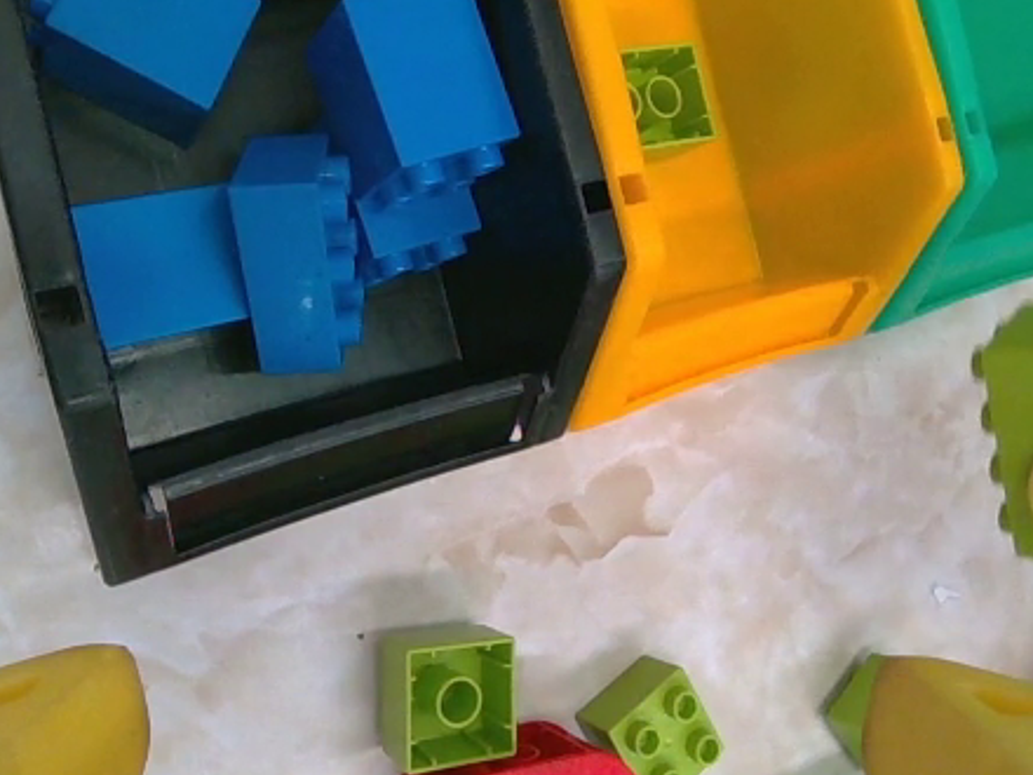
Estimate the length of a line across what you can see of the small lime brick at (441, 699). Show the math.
Physical size ~ 3.7 cm
Opposite edges: (379, 699), (515, 699)
Size in pixels = 515 - 379 = 136 px
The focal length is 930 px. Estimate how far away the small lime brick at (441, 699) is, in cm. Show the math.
Distance = focal length * physical size / size in pixels = 930 * 3.7 / 136 = 25.3 cm
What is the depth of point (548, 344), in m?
0.224
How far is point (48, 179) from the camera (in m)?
0.155
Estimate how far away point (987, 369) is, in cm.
24.3
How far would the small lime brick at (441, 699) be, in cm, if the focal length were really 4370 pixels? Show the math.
Distance = focal length * physical size / size in pixels = 4370 * 3.7 / 136 = 118.9 cm
